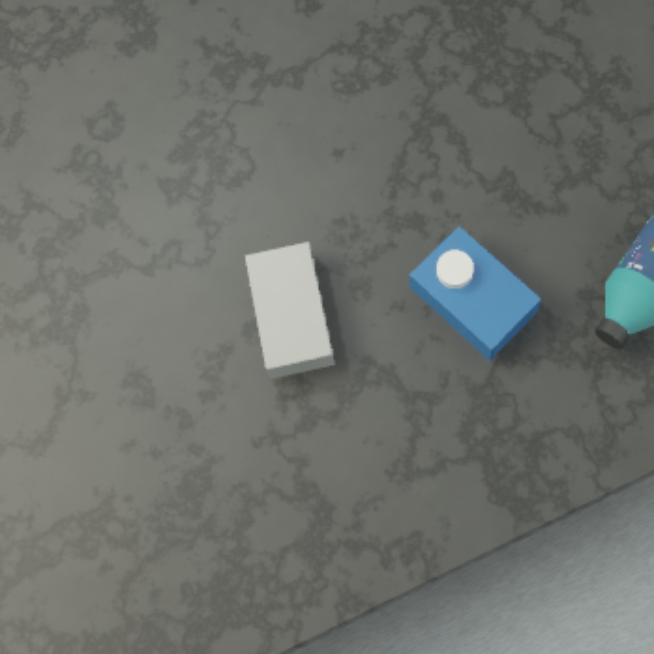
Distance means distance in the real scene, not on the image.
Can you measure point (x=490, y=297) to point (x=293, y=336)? 7.1 in
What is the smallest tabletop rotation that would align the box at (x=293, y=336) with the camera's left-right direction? 79 deg
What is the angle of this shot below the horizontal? 73 deg
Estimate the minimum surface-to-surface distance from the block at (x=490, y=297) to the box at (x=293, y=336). 3.3 in
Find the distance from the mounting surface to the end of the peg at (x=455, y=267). 0.5 in
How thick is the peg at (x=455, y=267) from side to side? 1.3 in
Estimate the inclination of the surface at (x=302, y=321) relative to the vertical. 90 deg
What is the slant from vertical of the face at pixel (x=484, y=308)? 90 deg
